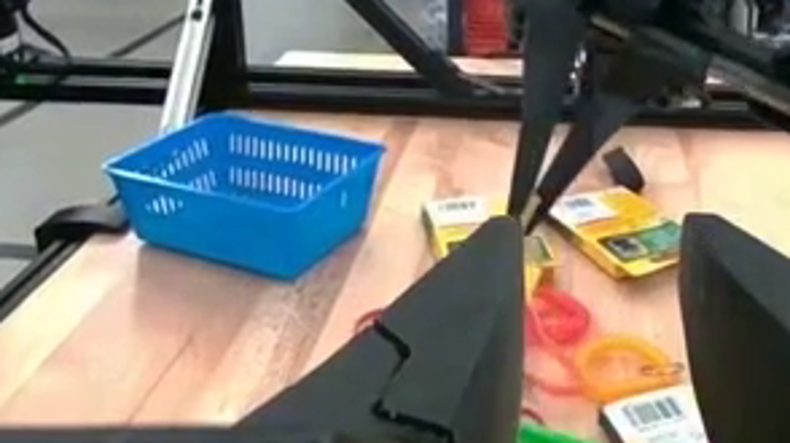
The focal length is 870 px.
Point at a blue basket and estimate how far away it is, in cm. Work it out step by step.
Position in the image: (275, 218)
Opposite edges: (106, 164), (364, 218)
Span in the image = √((364 - 106)² + (218 - 164)²) = 264 px
Real span ≈ 16.8 cm
Depth = focal length · real span / span in the image = 870 · 16.8 / 264 = 55.4 cm
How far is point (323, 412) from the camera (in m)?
0.059
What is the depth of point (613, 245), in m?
0.562
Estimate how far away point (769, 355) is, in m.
0.076
